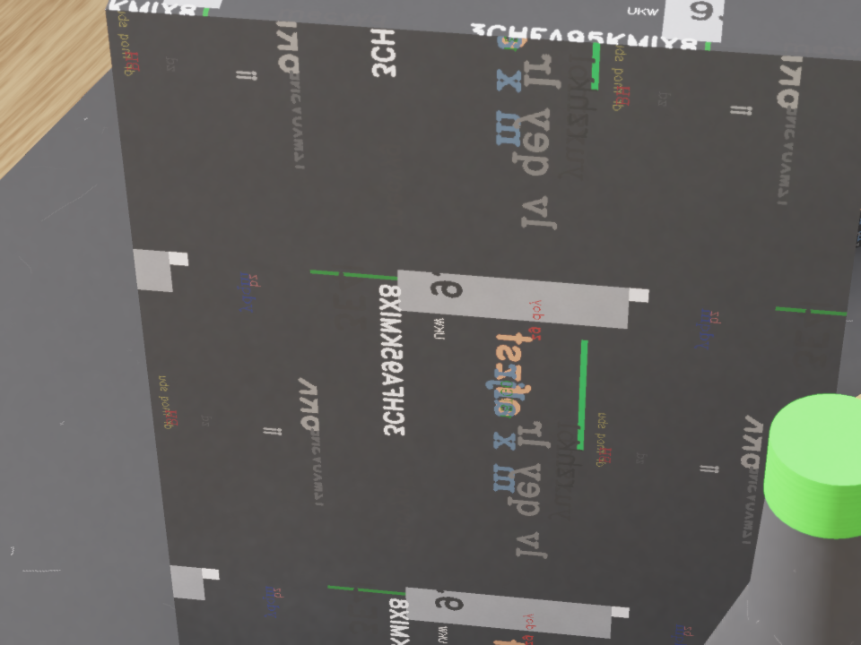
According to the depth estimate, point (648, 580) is 74cm from the camera.
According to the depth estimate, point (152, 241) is 68cm from the camera.
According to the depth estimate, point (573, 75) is 63cm from the camera.
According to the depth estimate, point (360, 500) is 74cm from the camera.
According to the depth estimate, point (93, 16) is 279cm from the camera.
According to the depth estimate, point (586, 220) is 66cm from the camera.
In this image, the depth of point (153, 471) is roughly 88cm.
